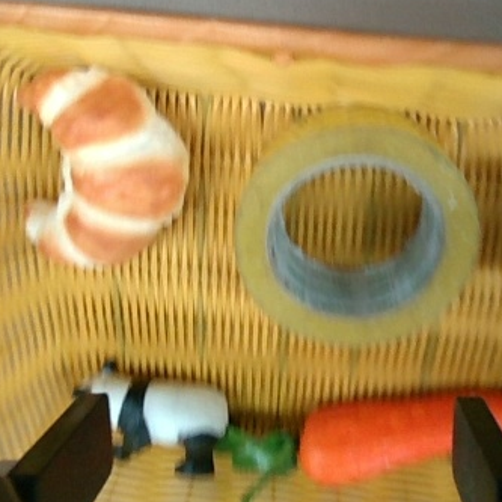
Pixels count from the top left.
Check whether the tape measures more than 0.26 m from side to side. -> no
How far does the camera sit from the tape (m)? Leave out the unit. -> 0.289
